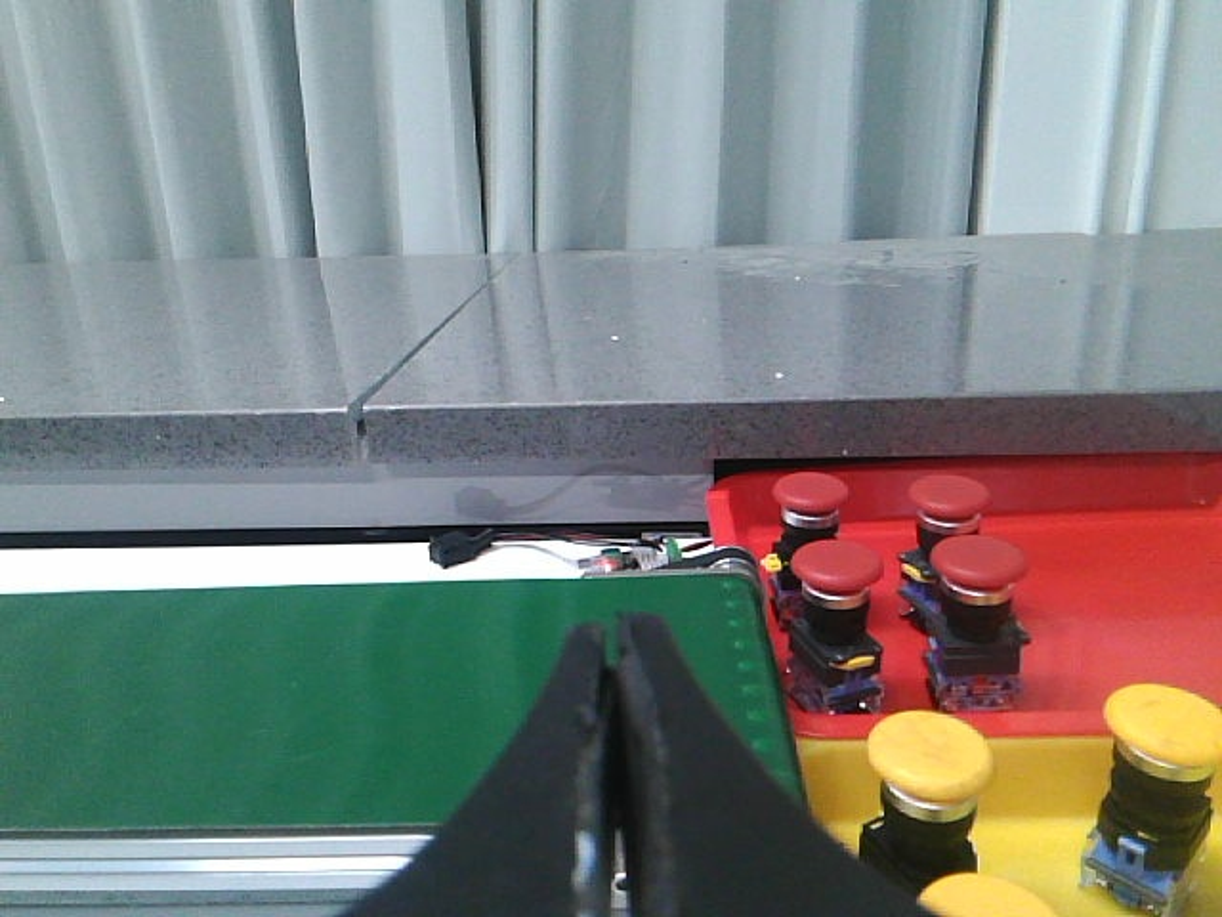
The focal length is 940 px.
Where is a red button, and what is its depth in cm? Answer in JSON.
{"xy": [837, 568], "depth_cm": 39.9}
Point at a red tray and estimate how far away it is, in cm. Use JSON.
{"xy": [1117, 602], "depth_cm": 49.5}
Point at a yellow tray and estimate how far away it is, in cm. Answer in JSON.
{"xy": [1041, 801], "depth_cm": 36.3}
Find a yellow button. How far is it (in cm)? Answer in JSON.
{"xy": [930, 755], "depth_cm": 29.0}
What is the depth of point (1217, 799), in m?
0.363
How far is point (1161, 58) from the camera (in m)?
1.039
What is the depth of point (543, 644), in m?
0.371
